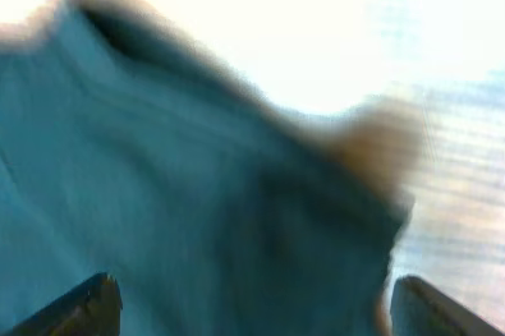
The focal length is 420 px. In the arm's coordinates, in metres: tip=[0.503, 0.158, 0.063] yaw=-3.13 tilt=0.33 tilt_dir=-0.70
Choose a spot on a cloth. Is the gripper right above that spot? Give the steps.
Cloth: pixel (63, 160)
Going straight down, the gripper lands at: (297, 204)
Gap right in the picture ≈ -0.101 m
Gap up in the picture ≈ 0.009 m
Picture right, in the arm's axes = (cos(yaw), sin(yaw)) = (cos(-3.13), sin(-3.13)) = (-1.000, -0.012)
Picture up, in the arm's axes = (-sin(yaw), cos(yaw)) = (0.012, -1.000)
Move = gap right × picture right + gap up × picture up = -0.101 × (-1.000, -0.012) + 0.009 × (0.012, -1.000) = (0.101, -0.008) m
Target = tip + move = (0.503, 0.158) + (0.101, -0.008) = (0.604, 0.150) m
Length of the move = √(0.101² + (-0.008)²) = 0.101 m
Lined up (within 0.02 m)? 0.101 ≥ 0.02, so no
